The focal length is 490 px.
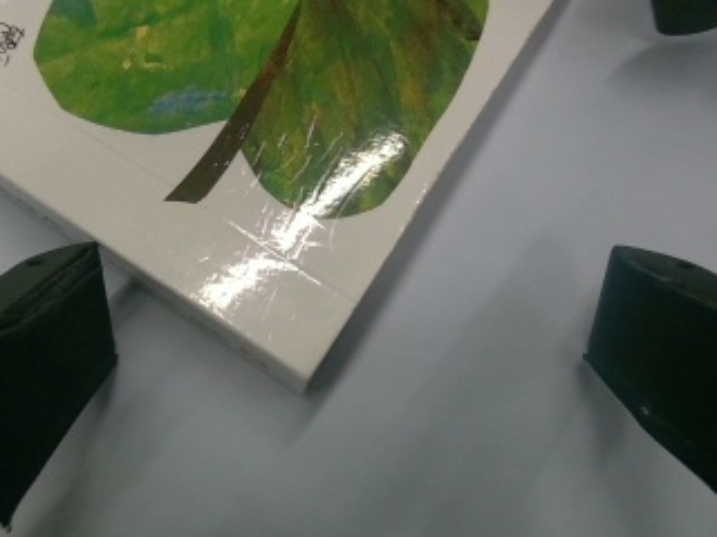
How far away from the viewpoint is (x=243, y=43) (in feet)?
0.343

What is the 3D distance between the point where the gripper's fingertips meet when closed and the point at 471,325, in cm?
2.6

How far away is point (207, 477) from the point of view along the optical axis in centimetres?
8.7

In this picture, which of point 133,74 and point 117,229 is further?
point 133,74

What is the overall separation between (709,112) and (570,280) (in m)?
0.063

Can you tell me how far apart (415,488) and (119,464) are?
5.5 centimetres

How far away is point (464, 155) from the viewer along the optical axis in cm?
11.6

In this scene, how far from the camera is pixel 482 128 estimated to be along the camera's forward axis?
11.9cm

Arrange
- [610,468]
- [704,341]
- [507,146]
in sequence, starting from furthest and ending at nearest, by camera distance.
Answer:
[507,146], [610,468], [704,341]

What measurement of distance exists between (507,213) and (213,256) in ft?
0.217

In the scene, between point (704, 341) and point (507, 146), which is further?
point (507, 146)

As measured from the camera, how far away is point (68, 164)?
0.276ft

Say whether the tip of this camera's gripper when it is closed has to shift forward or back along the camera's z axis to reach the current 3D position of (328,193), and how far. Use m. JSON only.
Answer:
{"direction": "back", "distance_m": 0.026}

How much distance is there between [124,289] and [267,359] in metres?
0.033

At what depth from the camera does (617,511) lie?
94 millimetres

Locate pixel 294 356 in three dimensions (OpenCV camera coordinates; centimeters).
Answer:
(-1.1, 1.4, 7.9)

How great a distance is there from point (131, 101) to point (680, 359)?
0.105 metres

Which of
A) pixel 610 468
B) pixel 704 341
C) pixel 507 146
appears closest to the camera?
pixel 704 341

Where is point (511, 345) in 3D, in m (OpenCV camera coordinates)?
(0.031, 0.016, 0.102)

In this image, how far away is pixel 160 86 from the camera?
0.332ft

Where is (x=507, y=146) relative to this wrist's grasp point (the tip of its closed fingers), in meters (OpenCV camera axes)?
(0.035, -0.037, 0.005)

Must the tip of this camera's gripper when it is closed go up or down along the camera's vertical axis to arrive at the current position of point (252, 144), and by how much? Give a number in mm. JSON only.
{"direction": "up", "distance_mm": 31}

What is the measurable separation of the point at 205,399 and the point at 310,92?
0.063 m

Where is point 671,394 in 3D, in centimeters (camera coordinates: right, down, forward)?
(4.5, 1.8, 7.4)

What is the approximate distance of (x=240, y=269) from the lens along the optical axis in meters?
0.082

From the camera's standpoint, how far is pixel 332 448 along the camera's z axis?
3.59 inches

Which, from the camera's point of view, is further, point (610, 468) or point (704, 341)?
point (610, 468)
